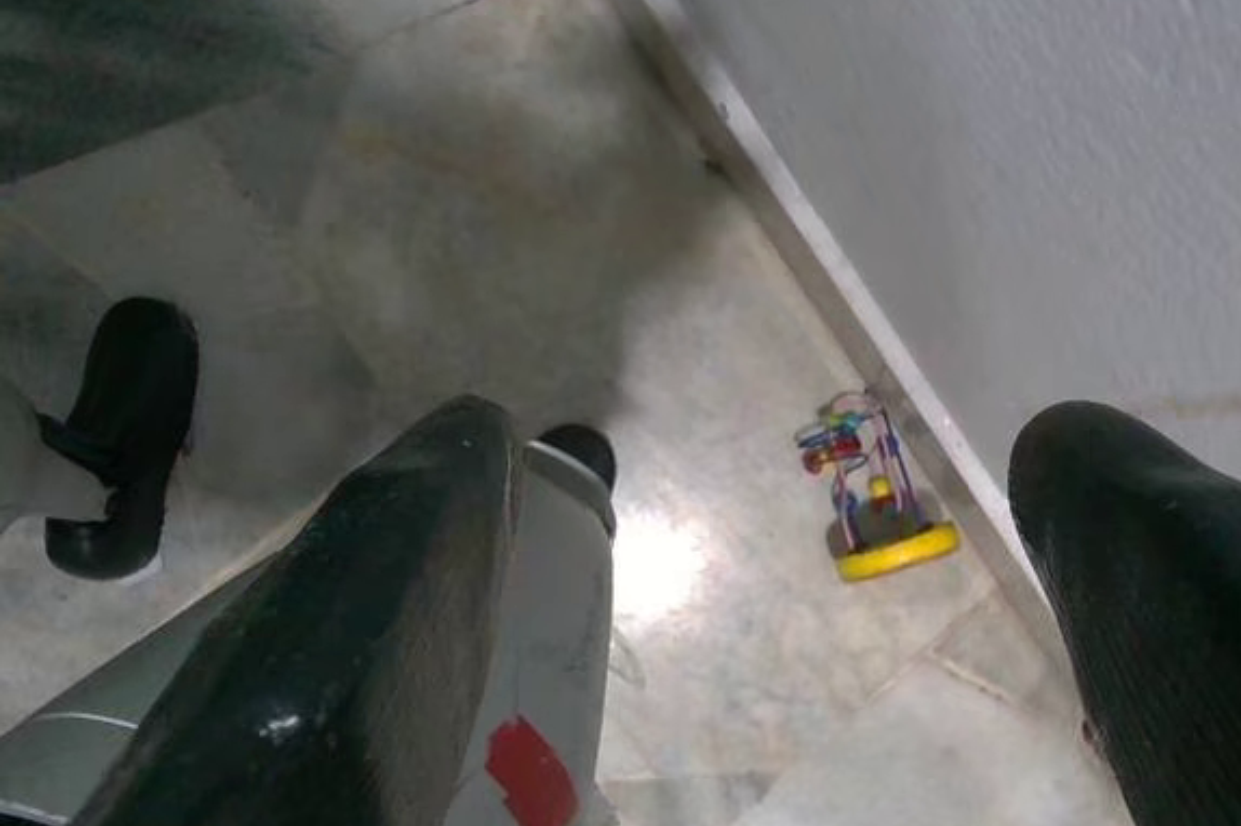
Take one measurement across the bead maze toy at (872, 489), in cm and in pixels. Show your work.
Physical size ≈ 13.1 cm
Endpoints: (835, 399), (905, 567)
Apparent size = √((905 - 835)² + (567 - 399)²) = 182 px
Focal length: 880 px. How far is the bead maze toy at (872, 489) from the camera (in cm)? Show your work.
Depth = focal length × physical size / apparent size = 880 × 13.1 / 182 = 63.3 cm
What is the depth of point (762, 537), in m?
0.63
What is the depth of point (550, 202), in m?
0.64
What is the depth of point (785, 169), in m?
0.52
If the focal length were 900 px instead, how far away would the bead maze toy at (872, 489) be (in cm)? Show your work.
Depth = focal length × physical size / apparent size = 900 × 13.1 / 182 = 64.8 cm
